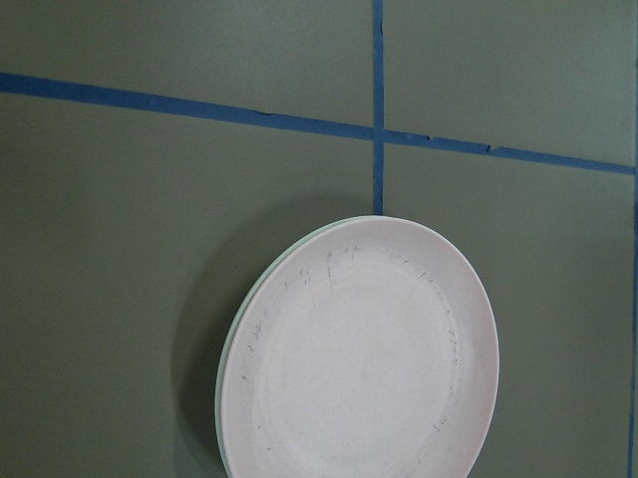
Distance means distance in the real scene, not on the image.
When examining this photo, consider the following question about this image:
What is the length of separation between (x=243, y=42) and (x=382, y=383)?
0.846 ft

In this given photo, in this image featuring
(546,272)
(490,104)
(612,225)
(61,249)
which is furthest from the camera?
(612,225)

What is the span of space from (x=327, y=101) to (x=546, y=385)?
1.185ft

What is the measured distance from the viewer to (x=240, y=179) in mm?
301

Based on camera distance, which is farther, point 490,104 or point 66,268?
point 490,104

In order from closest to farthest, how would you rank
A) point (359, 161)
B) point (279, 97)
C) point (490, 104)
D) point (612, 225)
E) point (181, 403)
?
point (181, 403), point (279, 97), point (359, 161), point (490, 104), point (612, 225)

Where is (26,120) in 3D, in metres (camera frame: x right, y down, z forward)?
(-0.153, -0.063, 0.241)

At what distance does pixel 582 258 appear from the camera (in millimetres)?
499

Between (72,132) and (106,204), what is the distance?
0.042m

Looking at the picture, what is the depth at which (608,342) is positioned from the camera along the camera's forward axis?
1.730 feet

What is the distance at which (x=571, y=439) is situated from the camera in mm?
494

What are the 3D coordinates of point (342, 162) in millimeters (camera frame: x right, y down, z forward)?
(17, -58, 340)

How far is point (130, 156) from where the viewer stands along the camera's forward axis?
0.876 ft

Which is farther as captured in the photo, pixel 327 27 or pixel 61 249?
pixel 327 27

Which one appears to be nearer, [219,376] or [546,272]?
[219,376]

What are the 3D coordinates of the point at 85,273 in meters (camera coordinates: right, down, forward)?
(-0.130, 0.018, 0.257)

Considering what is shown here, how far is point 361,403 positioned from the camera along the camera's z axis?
1.103 ft

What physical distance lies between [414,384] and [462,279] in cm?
9.0

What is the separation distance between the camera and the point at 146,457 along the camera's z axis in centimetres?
27.4

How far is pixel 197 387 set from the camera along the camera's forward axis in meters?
0.289

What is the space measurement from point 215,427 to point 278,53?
249 mm

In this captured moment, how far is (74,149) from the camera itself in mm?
253

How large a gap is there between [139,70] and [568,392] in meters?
0.502
